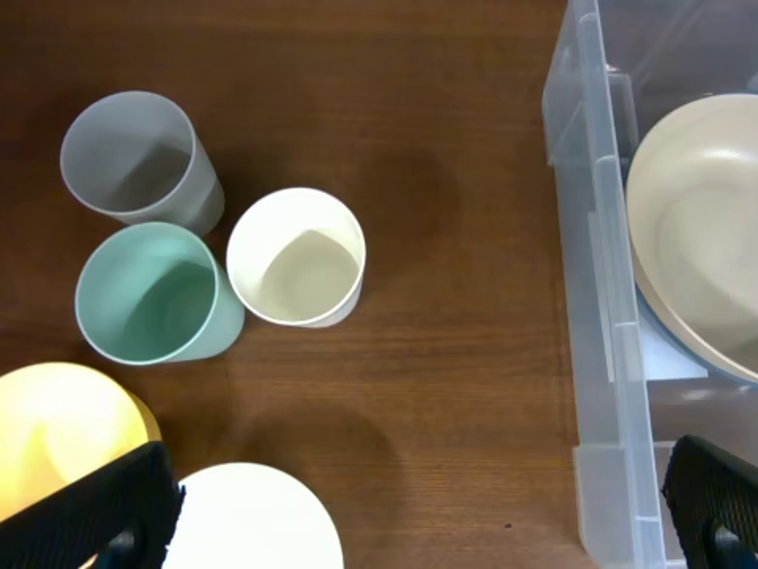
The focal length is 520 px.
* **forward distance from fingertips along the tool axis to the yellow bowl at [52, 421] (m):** 0.186
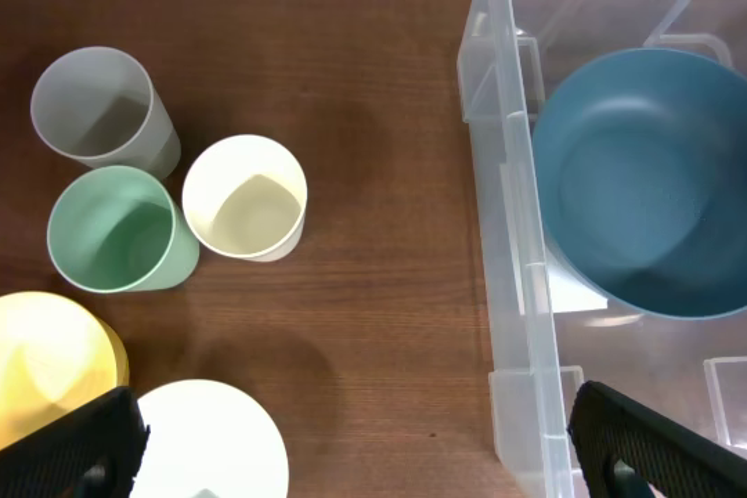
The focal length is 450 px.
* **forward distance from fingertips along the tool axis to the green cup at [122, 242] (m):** 0.231
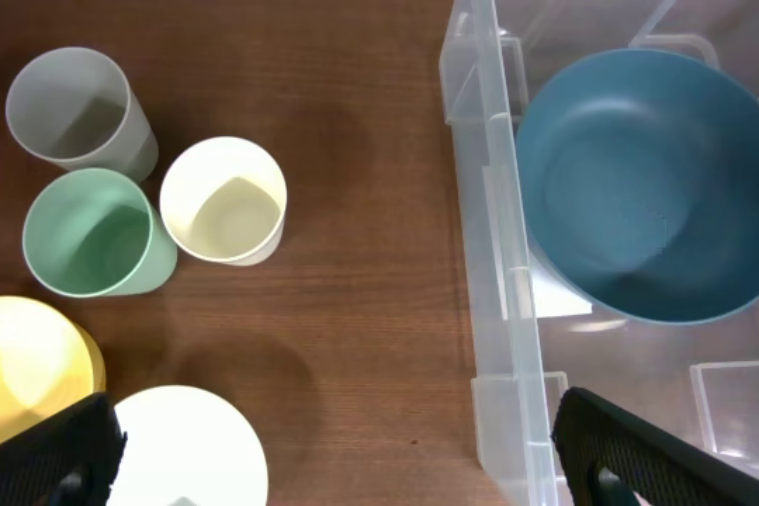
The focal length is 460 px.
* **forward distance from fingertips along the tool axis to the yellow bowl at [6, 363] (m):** 0.187
